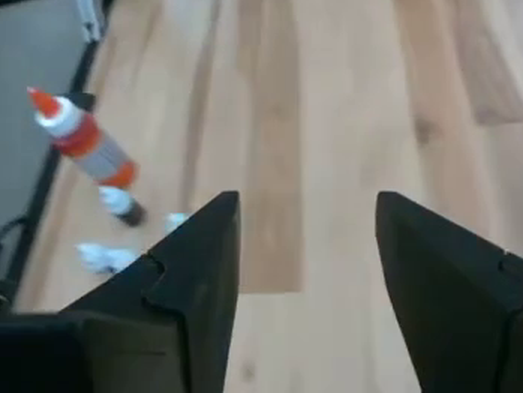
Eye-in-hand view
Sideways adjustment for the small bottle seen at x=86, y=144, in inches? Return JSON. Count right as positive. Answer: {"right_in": -5.7}
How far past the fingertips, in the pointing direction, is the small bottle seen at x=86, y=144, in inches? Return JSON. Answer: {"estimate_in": 9.7}
